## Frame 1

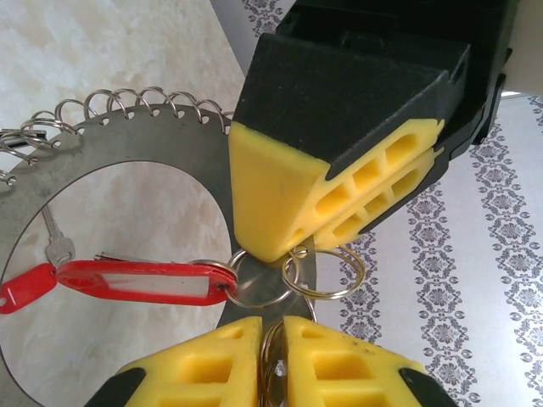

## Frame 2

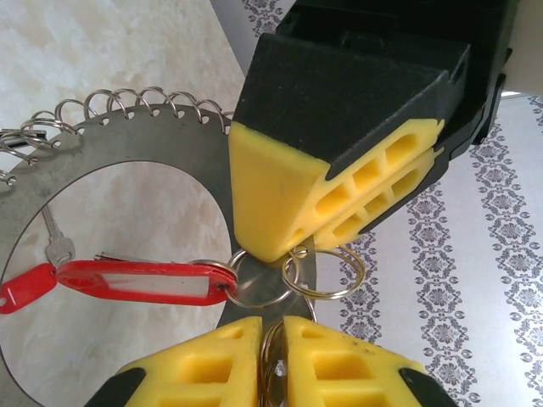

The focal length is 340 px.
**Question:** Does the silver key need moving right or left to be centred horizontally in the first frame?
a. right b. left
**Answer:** a. right

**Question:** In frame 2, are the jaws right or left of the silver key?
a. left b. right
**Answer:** b. right

